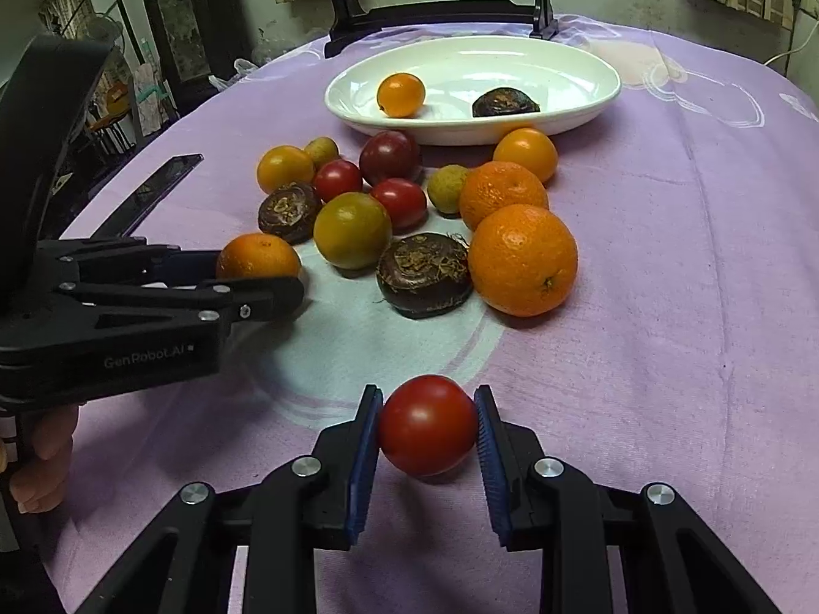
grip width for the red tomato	3.0 cm
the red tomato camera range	10.0 cm
